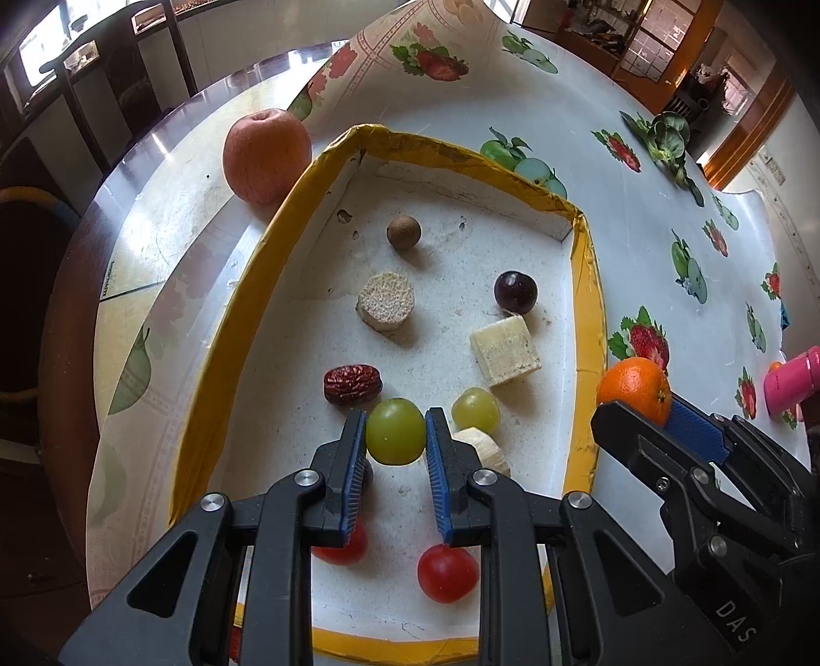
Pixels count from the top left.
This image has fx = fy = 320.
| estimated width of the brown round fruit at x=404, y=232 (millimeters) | 22 |
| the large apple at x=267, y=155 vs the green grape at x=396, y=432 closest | green grape |
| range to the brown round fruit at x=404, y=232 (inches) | 7 |
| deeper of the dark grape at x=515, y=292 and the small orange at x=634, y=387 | dark grape |
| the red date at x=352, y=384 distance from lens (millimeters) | 150 |
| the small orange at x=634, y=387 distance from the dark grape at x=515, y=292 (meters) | 0.10 |
